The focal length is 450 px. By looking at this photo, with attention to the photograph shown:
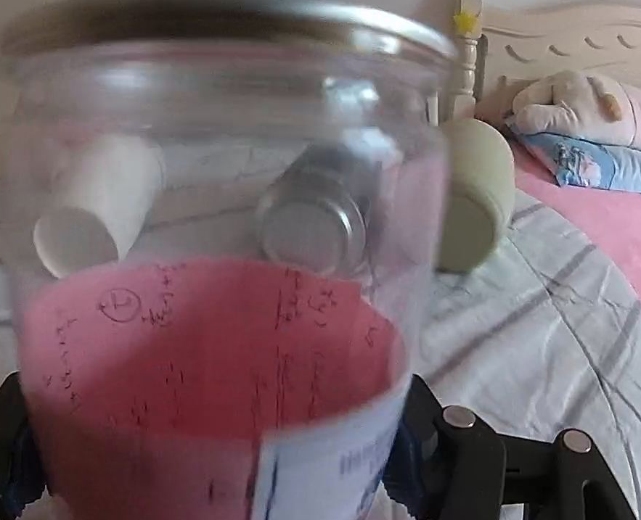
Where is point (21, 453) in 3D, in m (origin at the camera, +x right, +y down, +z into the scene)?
(-0.051, 0.037, 0.062)

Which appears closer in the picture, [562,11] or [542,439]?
[542,439]

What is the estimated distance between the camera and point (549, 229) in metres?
0.344

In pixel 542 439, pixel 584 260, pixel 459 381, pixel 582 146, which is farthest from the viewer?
pixel 582 146

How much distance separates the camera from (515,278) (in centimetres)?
26.7

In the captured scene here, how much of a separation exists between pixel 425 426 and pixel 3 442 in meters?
0.080

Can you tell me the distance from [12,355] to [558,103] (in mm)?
1314

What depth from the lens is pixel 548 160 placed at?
3.286 ft

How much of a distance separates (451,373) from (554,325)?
0.081 m

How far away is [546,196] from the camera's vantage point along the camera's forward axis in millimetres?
866

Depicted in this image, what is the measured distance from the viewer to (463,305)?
237 millimetres

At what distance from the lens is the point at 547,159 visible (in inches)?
39.48

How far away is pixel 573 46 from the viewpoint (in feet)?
3.761

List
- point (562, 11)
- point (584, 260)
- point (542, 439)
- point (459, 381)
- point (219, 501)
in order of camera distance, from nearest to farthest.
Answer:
point (219, 501)
point (542, 439)
point (459, 381)
point (584, 260)
point (562, 11)

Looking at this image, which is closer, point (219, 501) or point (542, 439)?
point (219, 501)

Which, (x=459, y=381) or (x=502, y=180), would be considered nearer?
(x=459, y=381)

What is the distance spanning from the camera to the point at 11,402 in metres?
0.071

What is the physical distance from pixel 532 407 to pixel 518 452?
10.8 cm

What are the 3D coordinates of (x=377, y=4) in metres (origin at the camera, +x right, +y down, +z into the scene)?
(0.205, -0.731, 1.159)

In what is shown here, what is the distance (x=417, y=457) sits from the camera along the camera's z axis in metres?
0.077

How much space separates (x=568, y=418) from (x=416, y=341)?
0.084m

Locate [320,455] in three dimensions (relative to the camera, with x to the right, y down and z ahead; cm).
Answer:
(0.1, 2.7, 5.7)
